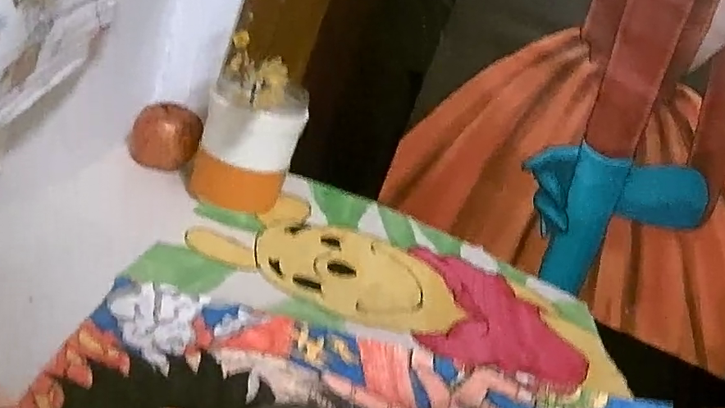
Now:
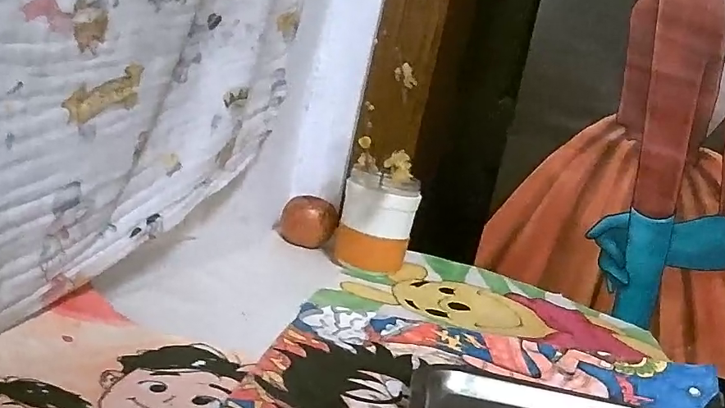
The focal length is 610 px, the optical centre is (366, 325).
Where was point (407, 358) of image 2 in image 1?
[242, 379]
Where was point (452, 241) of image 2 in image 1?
[354, 162]
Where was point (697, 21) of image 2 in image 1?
out of view
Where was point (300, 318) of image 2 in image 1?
[106, 305]
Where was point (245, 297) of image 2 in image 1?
[43, 267]
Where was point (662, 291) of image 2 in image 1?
[605, 242]
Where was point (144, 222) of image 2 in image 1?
out of view
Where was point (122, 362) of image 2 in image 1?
out of view
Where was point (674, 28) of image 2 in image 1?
out of view
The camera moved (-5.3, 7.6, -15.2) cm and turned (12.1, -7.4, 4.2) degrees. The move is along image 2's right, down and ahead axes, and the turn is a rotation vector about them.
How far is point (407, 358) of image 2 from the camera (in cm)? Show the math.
Same point in image 1: (242, 379)
Lens distortion: small
Corrected for the turn = (242, 379) rotated by (-12.1, 7.4, -4.2) degrees = (328, 518)
Disparity in y = 518 - 358 = 160 px
Pixels from centre = 518 - 325 = 193 px
Depth = (focal length * move down - pixels from centre * move ahead) / disparity = (610 * 7.6 - 193 * (-15.2)) / 160 = (4636 - (-2933.6)) / 160 = 7569.6 / 160 = 47.3 cm
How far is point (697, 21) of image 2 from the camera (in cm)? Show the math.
Same point in image 1: out of view, so can't triangulate
Depth by eye ~ 73.8 cm
